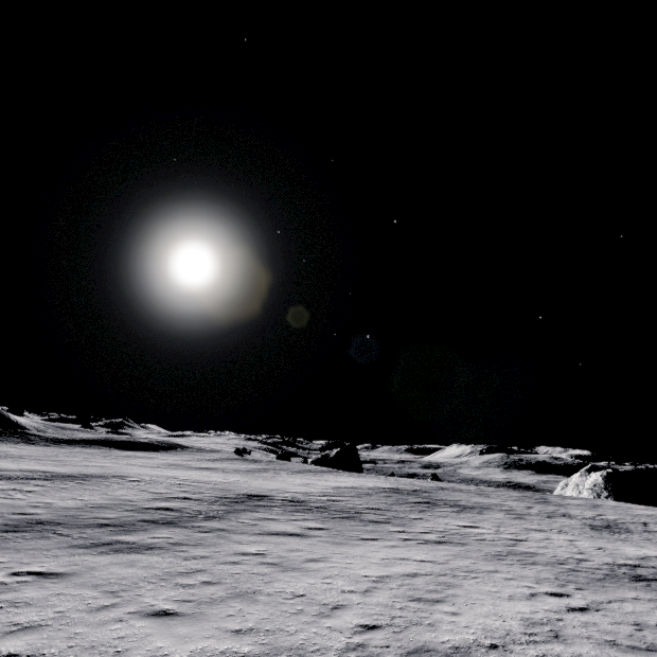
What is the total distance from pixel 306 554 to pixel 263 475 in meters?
30.4

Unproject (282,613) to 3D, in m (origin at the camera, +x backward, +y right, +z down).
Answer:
(-7.05, -0.97, 6.04)

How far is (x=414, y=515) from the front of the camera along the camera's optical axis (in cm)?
2185

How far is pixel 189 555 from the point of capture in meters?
10.5

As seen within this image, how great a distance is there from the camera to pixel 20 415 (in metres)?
78.5

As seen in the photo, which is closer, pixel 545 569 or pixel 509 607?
pixel 509 607

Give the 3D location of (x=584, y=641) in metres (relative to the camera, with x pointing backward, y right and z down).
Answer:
(-6.80, 5.17, 6.38)

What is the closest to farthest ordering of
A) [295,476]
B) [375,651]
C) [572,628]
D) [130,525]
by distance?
[375,651], [572,628], [130,525], [295,476]

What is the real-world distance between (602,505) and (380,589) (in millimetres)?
41260

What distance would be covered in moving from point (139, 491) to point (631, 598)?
2430 cm

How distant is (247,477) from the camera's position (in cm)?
3569

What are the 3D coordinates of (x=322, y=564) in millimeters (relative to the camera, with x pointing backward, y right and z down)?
(-10604, -191, 7531)

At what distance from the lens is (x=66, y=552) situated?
9.90m

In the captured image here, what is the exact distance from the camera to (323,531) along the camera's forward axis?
15.4m

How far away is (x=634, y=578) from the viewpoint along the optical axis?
38.8 feet

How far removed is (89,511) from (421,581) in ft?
48.6

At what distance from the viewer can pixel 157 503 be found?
18.3m

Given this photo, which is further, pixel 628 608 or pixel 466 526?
pixel 466 526

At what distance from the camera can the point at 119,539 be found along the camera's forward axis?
11.6 m

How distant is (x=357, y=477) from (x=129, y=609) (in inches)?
1776

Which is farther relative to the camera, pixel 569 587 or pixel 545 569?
pixel 545 569

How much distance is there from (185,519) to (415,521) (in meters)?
12.7

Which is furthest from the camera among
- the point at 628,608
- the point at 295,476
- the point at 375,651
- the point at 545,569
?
the point at 295,476
